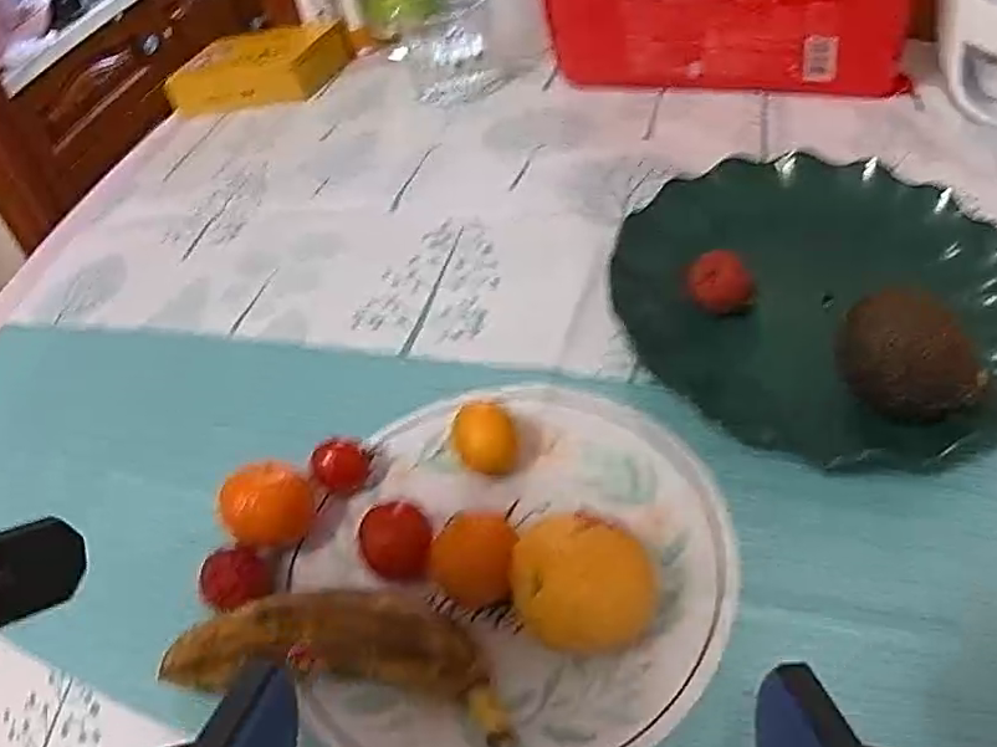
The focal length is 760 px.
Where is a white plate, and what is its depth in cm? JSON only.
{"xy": [588, 716], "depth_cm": 28.1}
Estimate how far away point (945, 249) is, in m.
0.381
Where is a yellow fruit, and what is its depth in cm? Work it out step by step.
Location: (582, 577)
Opposite edges: (511, 582), (657, 582)
Size in pixels = 657 - 511 = 146 px
Physical size ≈ 5.3 cm
Depth = focal length * physical size / size in pixels = 760 * 5.3 / 146 = 27.6 cm
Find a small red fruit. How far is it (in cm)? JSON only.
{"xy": [720, 279], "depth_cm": 36.7}
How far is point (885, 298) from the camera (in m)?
0.306
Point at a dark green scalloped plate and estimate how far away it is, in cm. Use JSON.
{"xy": [823, 234], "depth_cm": 41.1}
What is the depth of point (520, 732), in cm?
28.2
